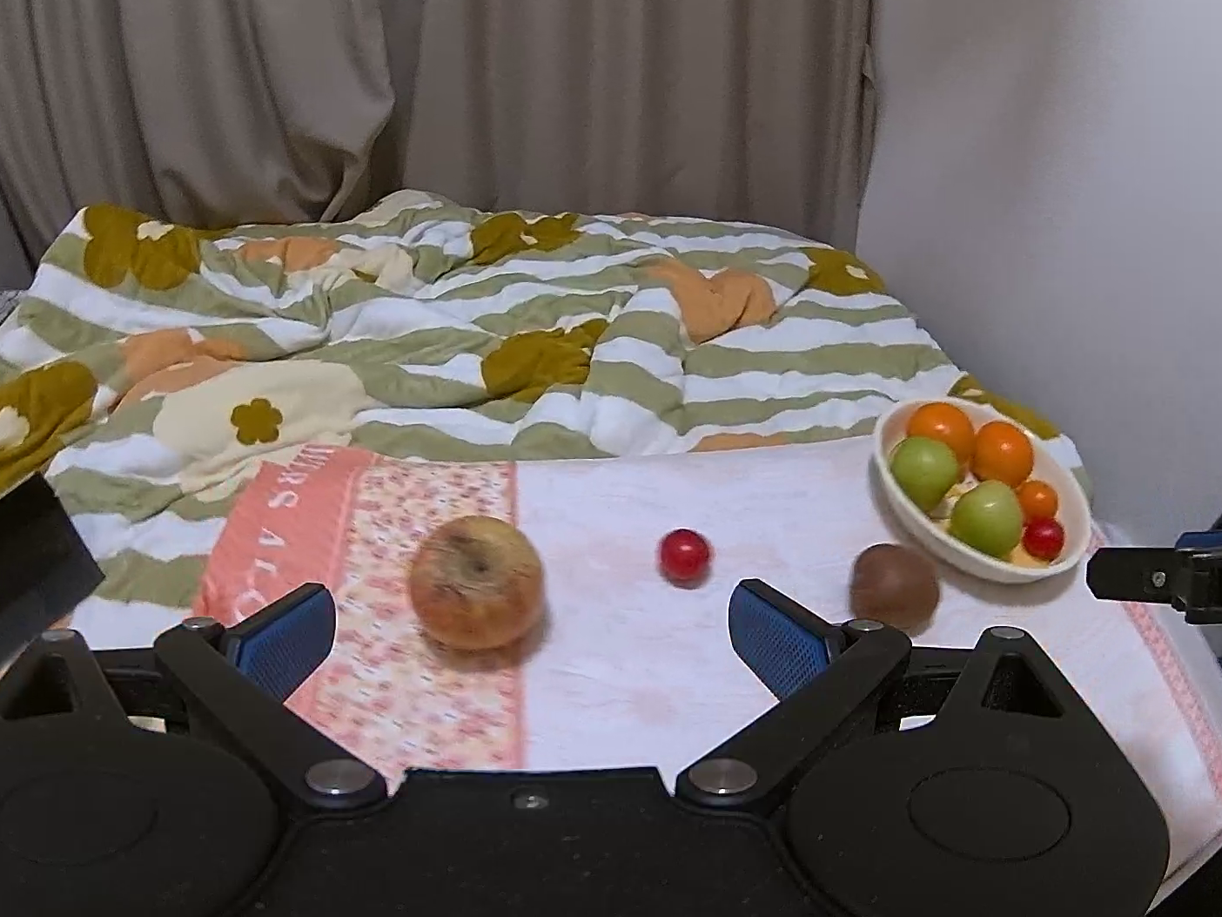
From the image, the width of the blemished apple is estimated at 6.9 cm.
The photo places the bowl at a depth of 34.0 cm.
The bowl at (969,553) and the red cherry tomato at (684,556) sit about 19.0 cm from each other.
